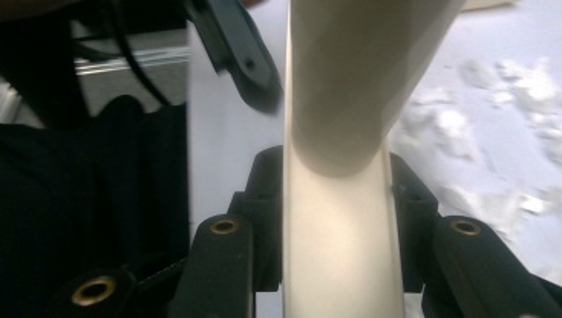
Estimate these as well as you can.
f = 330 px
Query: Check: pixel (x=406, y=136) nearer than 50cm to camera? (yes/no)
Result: yes
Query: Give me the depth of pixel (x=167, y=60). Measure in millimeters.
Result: 1293
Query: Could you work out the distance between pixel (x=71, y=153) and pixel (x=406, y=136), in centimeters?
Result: 28.5
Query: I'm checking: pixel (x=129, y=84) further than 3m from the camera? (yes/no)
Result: no
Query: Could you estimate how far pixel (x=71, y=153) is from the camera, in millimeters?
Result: 303
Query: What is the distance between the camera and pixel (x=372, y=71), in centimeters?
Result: 6.0
